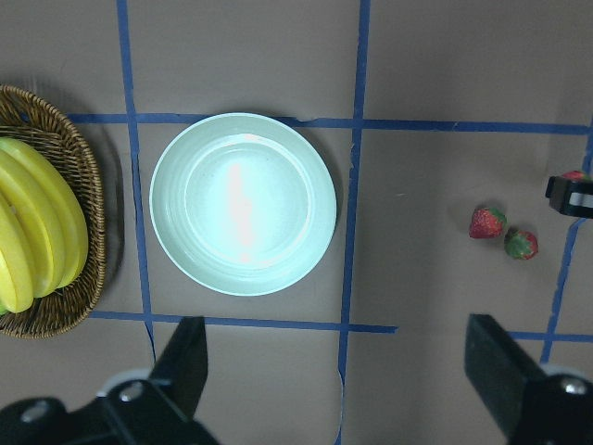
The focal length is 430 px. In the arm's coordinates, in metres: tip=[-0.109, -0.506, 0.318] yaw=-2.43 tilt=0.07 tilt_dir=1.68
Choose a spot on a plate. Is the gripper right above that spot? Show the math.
Plate: pixel (244, 195)
Spot straight below the gripper: (332, 184)
Offset right in the picture ≈ -0.095 m
Offset up in the picture ≈ -0.014 m
Picture right, in the arm's axes = (cos(yaw), sin(yaw)) = (cos(-2.43), sin(-2.43)) = (-0.757, -0.653)
Picture up, in the arm's axes = (-sin(yaw), cos(yaw)) = (0.653, -0.757)
Move = offset right · picture right + offset up · picture up = -0.095 · (-0.757, -0.653) + (-0.014) · (0.653, -0.757) = (0.063, 0.073) m
Goal = tip + move = (-0.109, -0.506) + (0.063, 0.073) = (-0.046, -0.433) m
Length of the move = √(0.063² + 0.073²) = 0.096 m
Lined up (within 0.02 m)? 0.096 ≥ 0.02, so no
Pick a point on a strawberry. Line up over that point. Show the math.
Strawberry: pixel (488, 222)
Spot straight below the gripper: (332, 184)
Offset right in the picture ≈ 0.159 m
Offset up in the picture ≈ -0.039 m
Picture right, in the arm's axes = (cos(yaw), sin(yaw)) = (cos(-2.43), sin(-2.43)) = (-0.757, -0.653)
Picture up, in the arm's axes = (-sin(yaw), cos(yaw)) = (0.653, -0.757)
Move = offset right · picture right + offset up · picture up = 0.159 · (-0.757, -0.653) + (-0.039) · (0.653, -0.757) = (-0.146, -0.074) m
Goal = tip + move = (-0.109, -0.506) + (-0.146, -0.074) = (-0.255, -0.580) m
Length of the move = √((-0.146)² + (-0.074)²) = 0.164 m
Lined up before the move (within 0.02 m)? 0.164 ≥ 0.02, so no
